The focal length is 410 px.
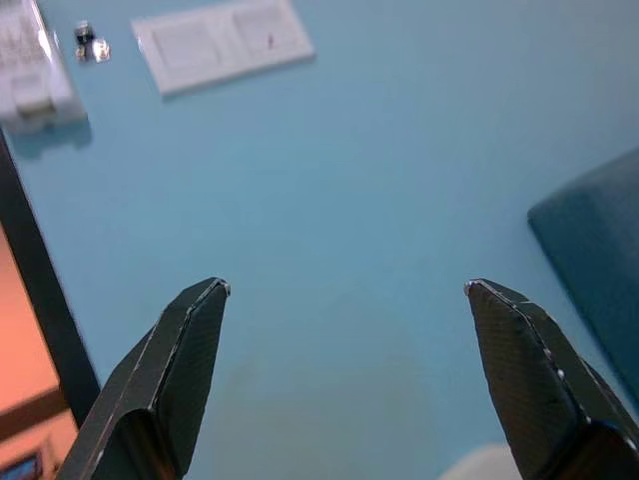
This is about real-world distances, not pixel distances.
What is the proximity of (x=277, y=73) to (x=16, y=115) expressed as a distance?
247 millimetres

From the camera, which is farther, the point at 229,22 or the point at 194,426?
the point at 229,22

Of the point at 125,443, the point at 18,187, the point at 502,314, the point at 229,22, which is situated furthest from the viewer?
the point at 229,22

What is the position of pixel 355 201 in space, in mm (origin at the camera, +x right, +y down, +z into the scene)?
(34, -39, 425)

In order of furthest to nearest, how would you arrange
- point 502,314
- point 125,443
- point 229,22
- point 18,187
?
1. point 229,22
2. point 18,187
3. point 502,314
4. point 125,443

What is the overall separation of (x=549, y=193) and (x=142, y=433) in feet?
1.735

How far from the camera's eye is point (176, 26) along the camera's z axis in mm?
436

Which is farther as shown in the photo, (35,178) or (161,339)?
(35,178)

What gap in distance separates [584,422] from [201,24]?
0.494 m

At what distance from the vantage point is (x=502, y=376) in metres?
0.091

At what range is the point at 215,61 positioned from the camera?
431 millimetres

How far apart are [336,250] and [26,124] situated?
0.302 meters

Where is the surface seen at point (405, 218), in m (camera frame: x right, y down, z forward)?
(0.088, -0.022, 0.433)

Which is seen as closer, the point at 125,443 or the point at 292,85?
the point at 125,443

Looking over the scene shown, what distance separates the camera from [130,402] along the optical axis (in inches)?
2.64

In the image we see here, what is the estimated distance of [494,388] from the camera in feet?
0.309

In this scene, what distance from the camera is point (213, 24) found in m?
0.447

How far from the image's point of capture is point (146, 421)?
67 mm

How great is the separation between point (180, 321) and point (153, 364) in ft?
0.036

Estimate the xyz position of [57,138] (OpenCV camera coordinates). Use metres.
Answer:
(-0.246, -0.093, 0.375)

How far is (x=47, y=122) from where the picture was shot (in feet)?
1.202

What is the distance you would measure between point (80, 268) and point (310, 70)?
1.018ft

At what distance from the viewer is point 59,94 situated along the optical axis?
1.160 feet
